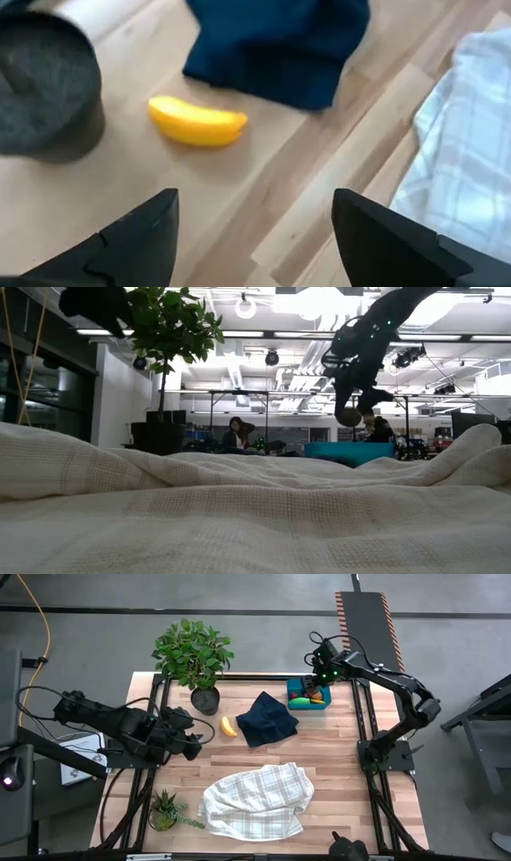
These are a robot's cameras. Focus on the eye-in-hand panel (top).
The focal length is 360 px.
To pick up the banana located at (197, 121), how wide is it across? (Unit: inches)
1.4 inches
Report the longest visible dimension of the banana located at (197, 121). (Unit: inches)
3.4 inches
